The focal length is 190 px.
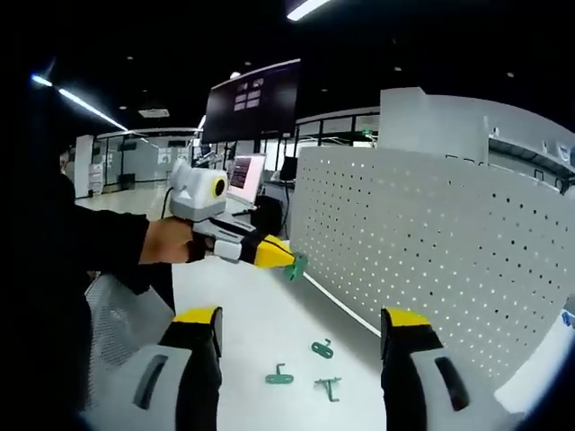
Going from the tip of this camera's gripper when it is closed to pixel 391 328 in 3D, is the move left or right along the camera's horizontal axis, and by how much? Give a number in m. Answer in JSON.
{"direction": "right", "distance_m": 0.036}

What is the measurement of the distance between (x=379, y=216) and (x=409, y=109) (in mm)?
2821

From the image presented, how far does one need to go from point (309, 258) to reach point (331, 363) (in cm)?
30.5

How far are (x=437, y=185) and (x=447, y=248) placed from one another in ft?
0.322

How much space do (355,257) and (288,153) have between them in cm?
555.7

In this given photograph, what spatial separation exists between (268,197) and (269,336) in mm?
2613

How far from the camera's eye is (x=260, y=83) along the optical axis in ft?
2.135

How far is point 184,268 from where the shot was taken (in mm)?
495

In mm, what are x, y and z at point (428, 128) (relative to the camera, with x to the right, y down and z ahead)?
(1817, -1279, 1969)

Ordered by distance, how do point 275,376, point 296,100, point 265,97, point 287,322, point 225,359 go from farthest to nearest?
point 265,97, point 296,100, point 287,322, point 225,359, point 275,376

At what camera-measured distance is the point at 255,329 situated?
1.102ft

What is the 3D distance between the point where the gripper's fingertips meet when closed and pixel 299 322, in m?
0.294

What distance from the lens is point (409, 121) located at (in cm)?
213.5

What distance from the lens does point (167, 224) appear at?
214 millimetres

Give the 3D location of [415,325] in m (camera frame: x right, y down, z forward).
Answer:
(0.059, 0.053, 0.071)

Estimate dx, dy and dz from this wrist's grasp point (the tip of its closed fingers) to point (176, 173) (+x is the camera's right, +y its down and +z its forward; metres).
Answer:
(-0.159, -0.112, 0.064)

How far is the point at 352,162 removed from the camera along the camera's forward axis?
1.237ft

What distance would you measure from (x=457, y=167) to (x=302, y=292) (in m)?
0.449

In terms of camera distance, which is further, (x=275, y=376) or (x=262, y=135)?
(x=262, y=135)

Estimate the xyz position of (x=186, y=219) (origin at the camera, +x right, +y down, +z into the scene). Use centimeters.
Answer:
(-14.1, -0.1, 21.2)

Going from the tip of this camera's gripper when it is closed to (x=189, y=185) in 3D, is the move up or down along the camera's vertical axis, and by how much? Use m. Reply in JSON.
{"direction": "up", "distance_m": 0.098}

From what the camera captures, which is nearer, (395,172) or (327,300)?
(395,172)

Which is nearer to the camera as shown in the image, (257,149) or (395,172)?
(395,172)

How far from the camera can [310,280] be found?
1.753 ft

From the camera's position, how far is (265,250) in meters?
0.217

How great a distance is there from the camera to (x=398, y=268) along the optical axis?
0.302 metres

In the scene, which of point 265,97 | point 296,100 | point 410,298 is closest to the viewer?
point 410,298
